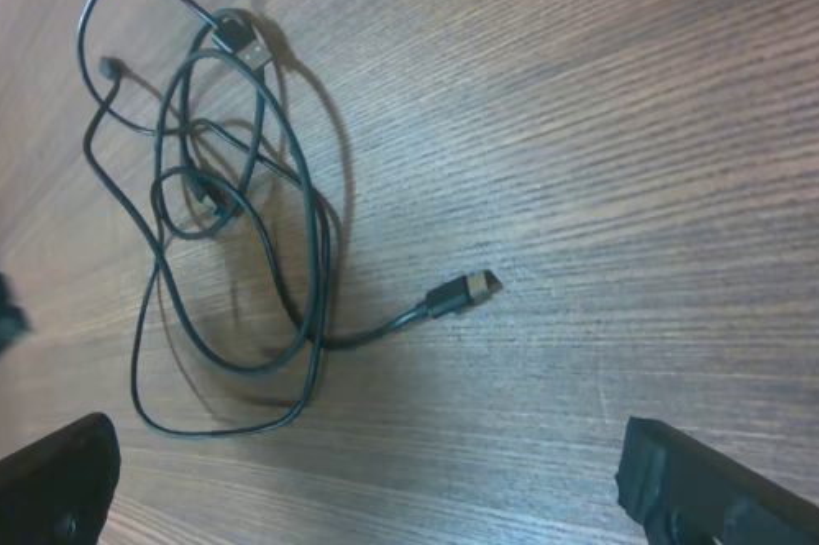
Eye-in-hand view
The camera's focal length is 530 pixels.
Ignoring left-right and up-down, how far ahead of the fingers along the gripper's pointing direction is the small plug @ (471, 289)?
3.4 in

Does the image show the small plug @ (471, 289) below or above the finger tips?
above

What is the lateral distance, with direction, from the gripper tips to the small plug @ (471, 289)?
right: 1.2 in

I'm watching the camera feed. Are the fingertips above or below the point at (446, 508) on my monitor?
above

